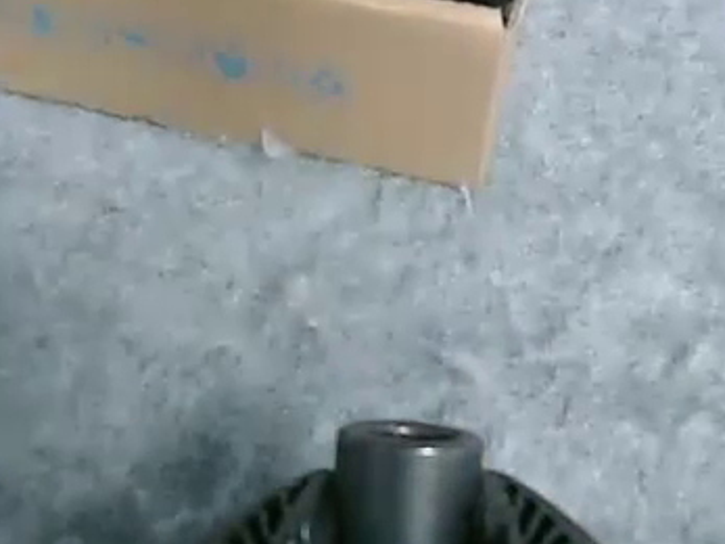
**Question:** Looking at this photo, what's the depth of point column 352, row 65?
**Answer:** 20.6 cm

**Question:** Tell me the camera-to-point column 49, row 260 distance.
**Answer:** 21.7 cm

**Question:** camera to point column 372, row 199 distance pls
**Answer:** 22.6 cm

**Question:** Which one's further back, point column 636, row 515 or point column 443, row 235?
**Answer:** point column 443, row 235

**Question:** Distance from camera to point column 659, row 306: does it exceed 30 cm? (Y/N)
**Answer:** N

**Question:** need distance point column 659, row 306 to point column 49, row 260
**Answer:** 13.6 cm

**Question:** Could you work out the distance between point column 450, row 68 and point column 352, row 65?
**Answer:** 2.2 cm

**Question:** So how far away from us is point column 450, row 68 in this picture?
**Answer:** 19.9 cm

